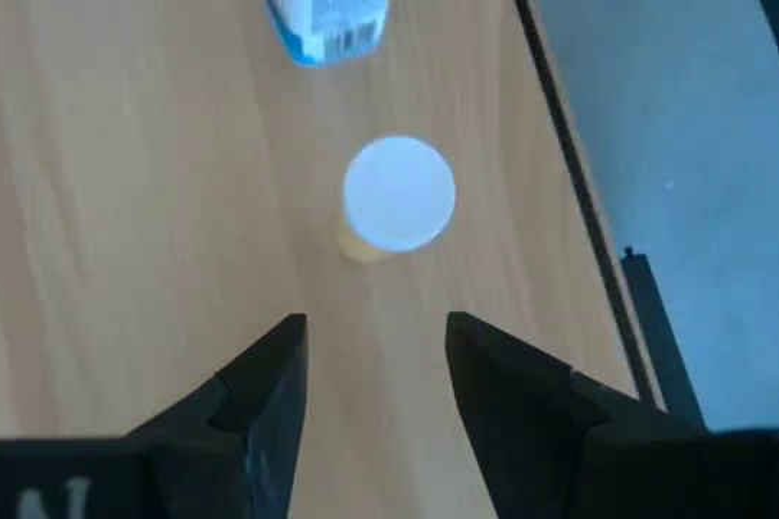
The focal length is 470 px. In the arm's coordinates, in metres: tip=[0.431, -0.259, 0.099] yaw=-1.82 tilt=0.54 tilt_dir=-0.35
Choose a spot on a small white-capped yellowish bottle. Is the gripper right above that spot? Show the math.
Small white-capped yellowish bottle: at (398, 195)
Where the gripper would land: (360, 339)
Offset right in the picture: about 0.002 m
Offset up in the picture: about 0.032 m
Picture right, in the arm's axes = (cos(yaw), sin(yaw)) = (cos(-1.82), sin(-1.82)) = (-0.247, -0.969)
Picture up, in the arm's axes = (-sin(yaw), cos(yaw)) = (0.969, -0.247)
Move = offset right * picture right + offset up * picture up = 0.002 * (-0.247, -0.969) + 0.032 * (0.969, -0.247) = (0.031, -0.010) m
Target = tip + move = (0.431, -0.259) + (0.031, -0.010) = (0.462, -0.269) m
Distance to move = sqrt(0.031^2 + (-0.010)^2) = 0.033 m
Lined up (within 0.02 m)? 0.033 >= 0.02, so no
